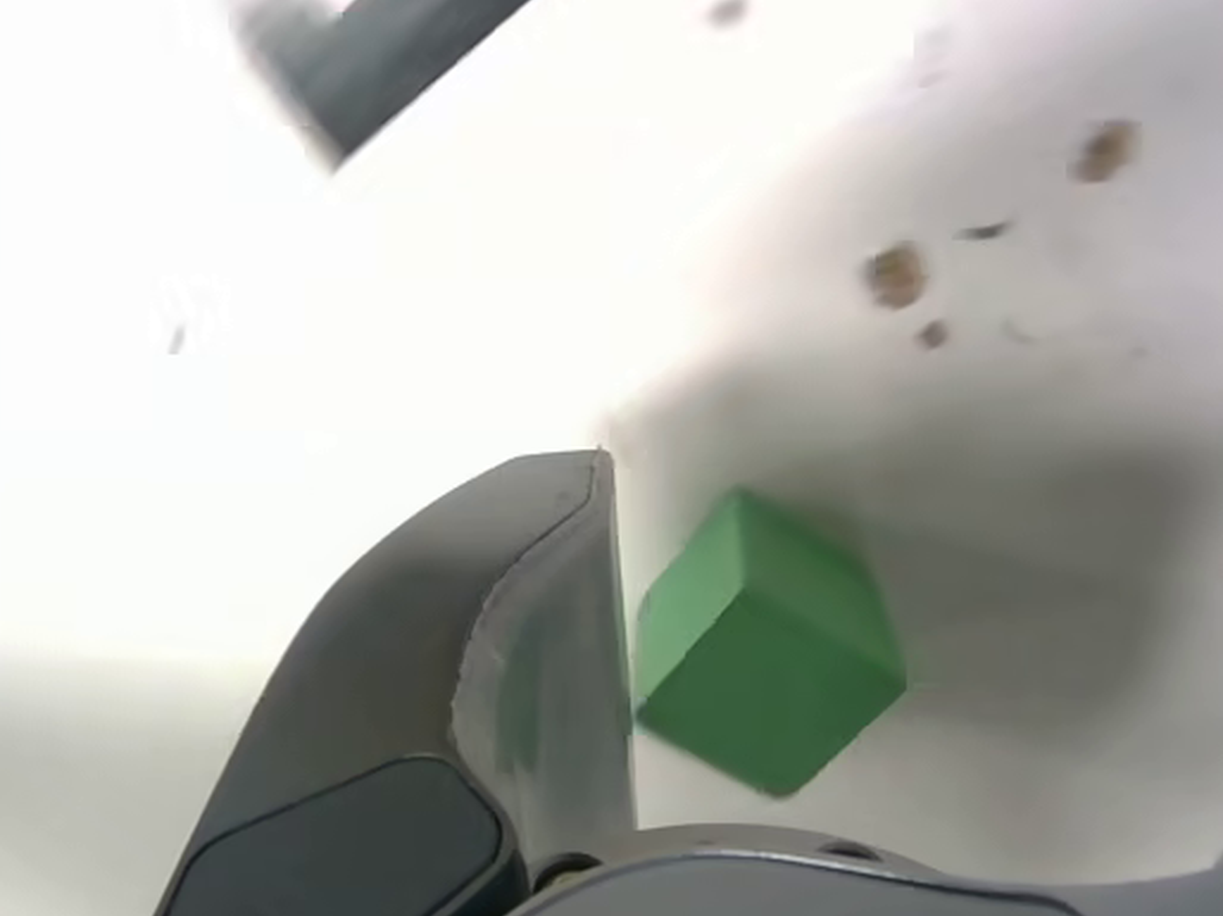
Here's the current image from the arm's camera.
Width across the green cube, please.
Around 5.5 centimeters
